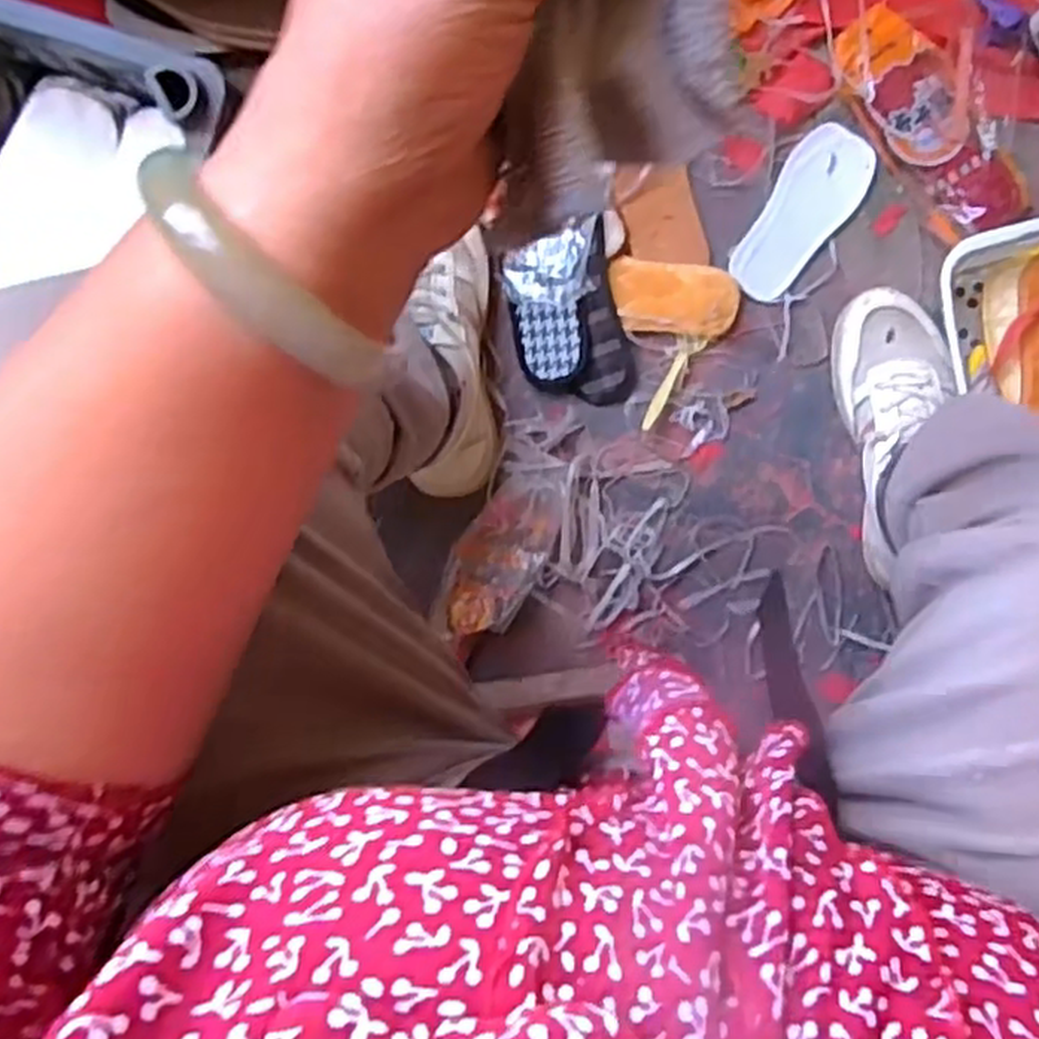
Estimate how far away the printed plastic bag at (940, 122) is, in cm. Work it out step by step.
Edge pixels: (878, 3), (956, 240)
Actual size ~ 19.8 cm
Size in pixels = sqrt((956 - 878)**2 + (240 - 3)**2) = 250 px
Focal length ~ 910 px
Depth = focal length * actual size / size in pixels = 910 * 19.8 / 250 = 72.1 cm
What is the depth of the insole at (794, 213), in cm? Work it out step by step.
Edge pixels: (852, 130), (753, 301)
Actual size ~ 15.8 cm
Size in pixels = sqrt((852 - 753)**2 + (301 - 130)**2) = 198 px
Depth = focal length * actual size / size in pixels = 910 * 15.8 / 198 = 72.6 cm
